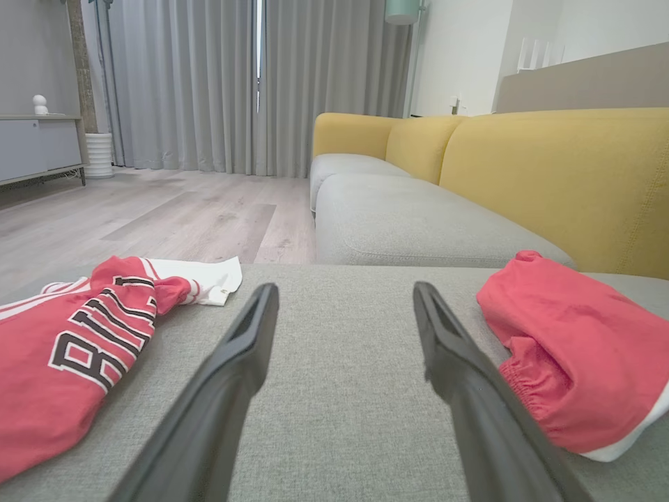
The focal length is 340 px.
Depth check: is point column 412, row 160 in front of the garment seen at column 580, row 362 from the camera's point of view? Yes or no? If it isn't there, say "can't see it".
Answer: no
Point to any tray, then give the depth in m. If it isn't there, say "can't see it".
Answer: can't see it
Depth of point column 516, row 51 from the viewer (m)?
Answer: 1.73
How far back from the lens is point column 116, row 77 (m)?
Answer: 3.30
